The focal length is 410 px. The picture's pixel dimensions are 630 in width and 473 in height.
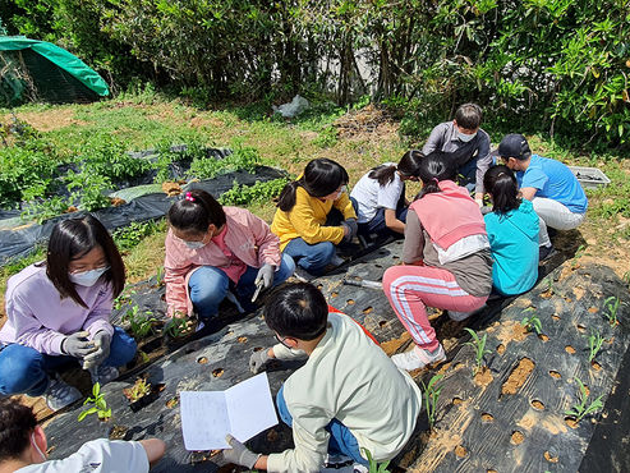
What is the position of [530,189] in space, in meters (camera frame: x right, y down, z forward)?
(1.91, -0.41, 3.42)

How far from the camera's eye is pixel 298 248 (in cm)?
349

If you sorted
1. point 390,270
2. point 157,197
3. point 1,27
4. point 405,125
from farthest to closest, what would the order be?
point 1,27
point 405,125
point 157,197
point 390,270

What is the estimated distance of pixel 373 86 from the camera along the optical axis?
8023mm

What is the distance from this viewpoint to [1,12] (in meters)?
14.9

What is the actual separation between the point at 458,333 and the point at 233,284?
5.46 ft

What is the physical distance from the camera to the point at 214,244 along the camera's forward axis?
2.95 meters

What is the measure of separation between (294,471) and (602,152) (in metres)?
5.56

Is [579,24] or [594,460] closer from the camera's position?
[594,460]

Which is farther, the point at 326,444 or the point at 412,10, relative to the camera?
the point at 412,10

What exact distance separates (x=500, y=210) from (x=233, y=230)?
6.06ft

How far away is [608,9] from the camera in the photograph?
4.40 meters

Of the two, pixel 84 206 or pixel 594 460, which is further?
pixel 84 206

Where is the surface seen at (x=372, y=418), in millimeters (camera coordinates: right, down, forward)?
(244, 749, 1671)

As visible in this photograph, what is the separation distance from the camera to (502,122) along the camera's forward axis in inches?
239

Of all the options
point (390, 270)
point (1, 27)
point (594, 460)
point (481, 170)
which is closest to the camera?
point (594, 460)

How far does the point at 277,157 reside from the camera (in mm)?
6997

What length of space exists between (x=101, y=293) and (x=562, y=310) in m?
2.83

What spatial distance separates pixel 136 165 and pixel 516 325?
17.5 feet

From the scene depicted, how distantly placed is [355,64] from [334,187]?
5.80 m

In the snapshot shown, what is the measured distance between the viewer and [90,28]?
1197cm

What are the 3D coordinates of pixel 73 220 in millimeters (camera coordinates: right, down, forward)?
(-1175, -79, 2197)

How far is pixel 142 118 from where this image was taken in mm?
10148
